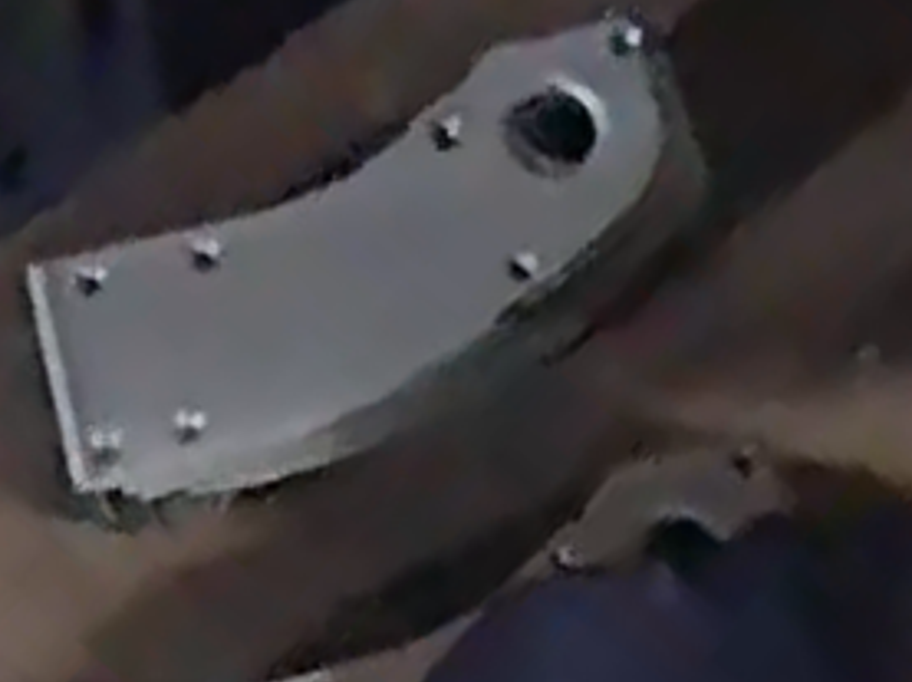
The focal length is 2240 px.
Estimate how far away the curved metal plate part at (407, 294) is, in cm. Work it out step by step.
Opposite edges: (55, 428), (691, 127)
Real size ≈ 18.5 cm
Apparent size = √((691 − 55)² + (428 − 127)²) = 704 px
Distance from the camera = focal length × real size / apparent size = 2240 × 18.5 / 704 = 58.9 cm
